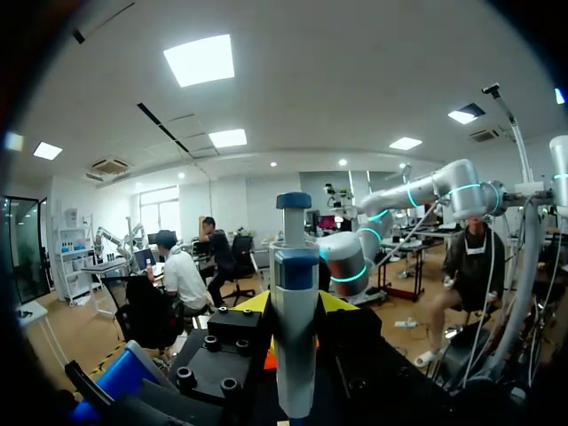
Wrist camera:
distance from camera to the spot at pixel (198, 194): 4.83 m
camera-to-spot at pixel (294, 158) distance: 4.17 m
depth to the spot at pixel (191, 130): 2.28 m
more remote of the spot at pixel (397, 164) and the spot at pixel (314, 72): the spot at pixel (397, 164)
